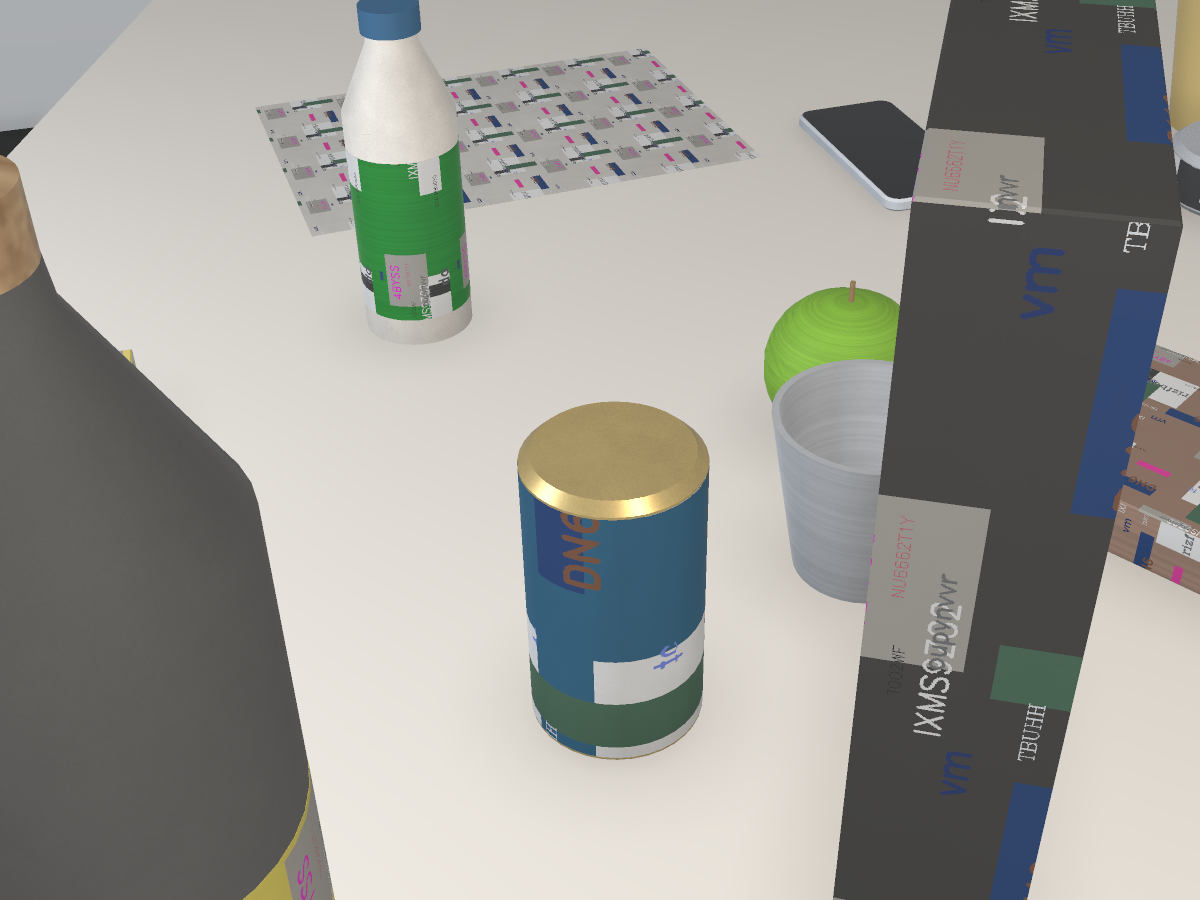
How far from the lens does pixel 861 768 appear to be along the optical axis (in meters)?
0.386

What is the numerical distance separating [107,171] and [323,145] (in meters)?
0.141

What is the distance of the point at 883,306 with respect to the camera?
2.266 ft

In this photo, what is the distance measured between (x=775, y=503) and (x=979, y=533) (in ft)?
1.153

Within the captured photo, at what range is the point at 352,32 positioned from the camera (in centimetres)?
118.5

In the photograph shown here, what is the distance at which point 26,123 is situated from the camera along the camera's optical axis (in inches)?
112.57

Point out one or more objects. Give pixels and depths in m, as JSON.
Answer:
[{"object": "can", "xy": [615, 576], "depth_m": 0.504}, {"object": "phone", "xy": [871, 147], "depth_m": 0.974}]

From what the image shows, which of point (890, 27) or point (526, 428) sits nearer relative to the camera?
point (526, 428)

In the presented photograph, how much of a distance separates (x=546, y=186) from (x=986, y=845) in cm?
64.0

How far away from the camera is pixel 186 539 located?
11.16 inches

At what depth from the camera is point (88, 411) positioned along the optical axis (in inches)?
10.67

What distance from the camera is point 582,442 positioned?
51.7 cm

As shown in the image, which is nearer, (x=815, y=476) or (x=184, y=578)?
(x=184, y=578)

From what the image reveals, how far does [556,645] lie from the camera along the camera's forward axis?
53.2 cm

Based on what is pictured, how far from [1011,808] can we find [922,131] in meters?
0.691

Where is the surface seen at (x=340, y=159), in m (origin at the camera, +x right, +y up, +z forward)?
(-0.172, 0.192, 0.993)

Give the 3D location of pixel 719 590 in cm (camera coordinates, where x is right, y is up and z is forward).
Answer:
(5.1, -6.0, 63.8)

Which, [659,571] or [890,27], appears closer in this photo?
[659,571]
